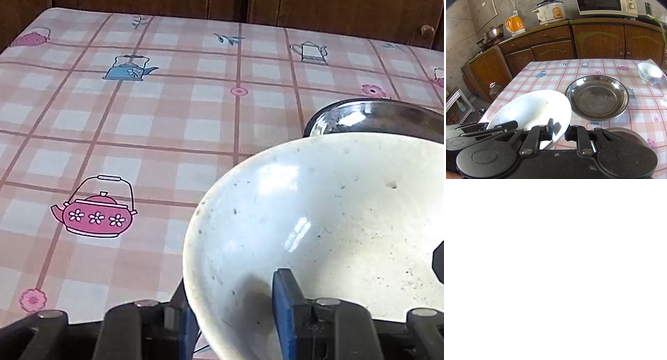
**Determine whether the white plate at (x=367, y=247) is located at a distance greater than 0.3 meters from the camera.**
no

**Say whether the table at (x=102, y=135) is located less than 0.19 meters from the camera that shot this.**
no

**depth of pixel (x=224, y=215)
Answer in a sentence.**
Pixel (x=224, y=215) sits about 0.159 meters away.

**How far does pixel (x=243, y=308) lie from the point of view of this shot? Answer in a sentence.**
It's roughly 0.148 meters from the lens.

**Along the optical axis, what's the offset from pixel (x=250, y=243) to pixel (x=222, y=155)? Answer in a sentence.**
The gap is 0.233 meters.

